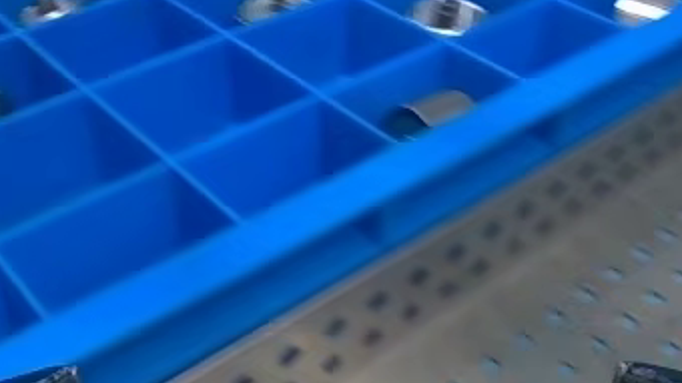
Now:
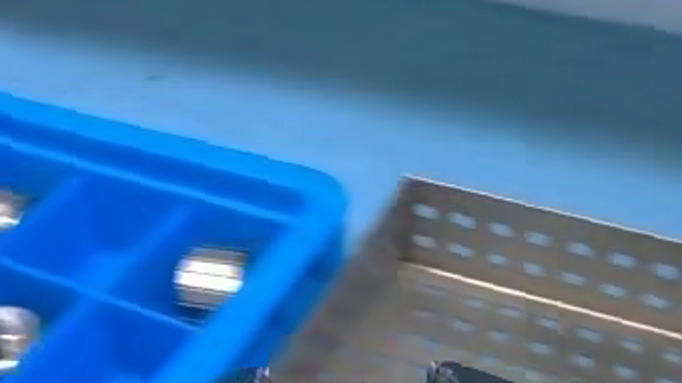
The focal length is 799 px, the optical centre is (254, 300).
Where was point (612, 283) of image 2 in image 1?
out of view
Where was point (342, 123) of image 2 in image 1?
out of view
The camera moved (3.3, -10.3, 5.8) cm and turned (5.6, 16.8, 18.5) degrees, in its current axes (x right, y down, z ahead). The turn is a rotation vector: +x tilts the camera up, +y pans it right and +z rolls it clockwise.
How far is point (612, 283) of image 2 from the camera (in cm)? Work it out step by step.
In image 1: out of view, so can't triangulate
Depth by eye ≈ 31.0 cm
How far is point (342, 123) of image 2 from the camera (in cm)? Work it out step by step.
In image 1: out of view, so can't triangulate
Depth by eye ≈ 45.2 cm
